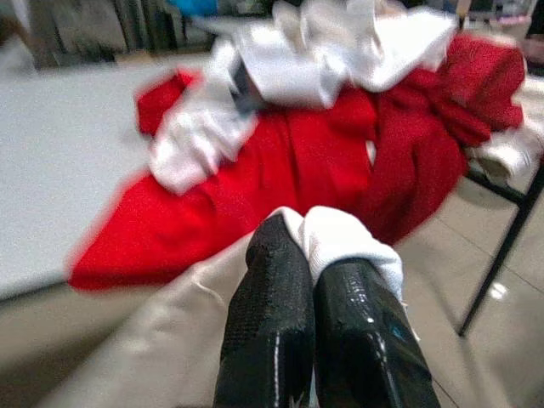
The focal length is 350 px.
The z-distance from the camera to the spot at pixel (439, 165) is 40.2 cm.
The spot at pixel (491, 172) lies at a distance from the spot at pixel (258, 53) of about 31.2 cm.
Measured from the camera, the spot at pixel (396, 193) is 39.1 cm away.
In camera coordinates, the spot at pixel (258, 53) has a depth of 36.8 cm.
